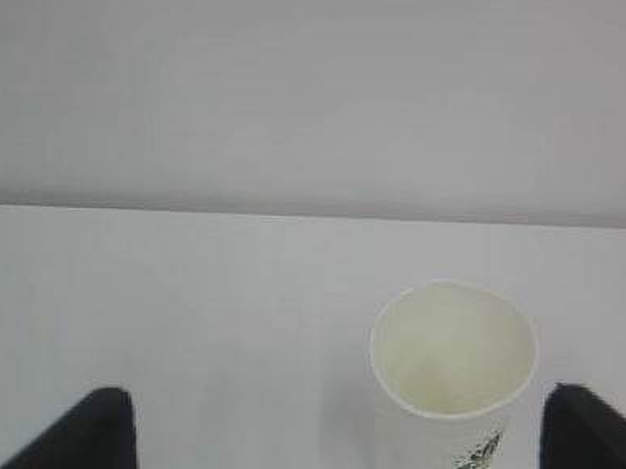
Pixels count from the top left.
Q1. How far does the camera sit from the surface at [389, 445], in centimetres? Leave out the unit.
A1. 39.1

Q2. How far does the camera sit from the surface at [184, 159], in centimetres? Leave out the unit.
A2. 62.4

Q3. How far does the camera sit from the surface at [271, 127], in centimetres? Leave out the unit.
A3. 59.9

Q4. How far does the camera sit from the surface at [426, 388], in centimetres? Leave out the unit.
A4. 45.8

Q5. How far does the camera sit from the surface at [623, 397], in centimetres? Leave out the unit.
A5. 50.3

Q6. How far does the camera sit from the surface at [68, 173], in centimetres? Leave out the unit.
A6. 63.9

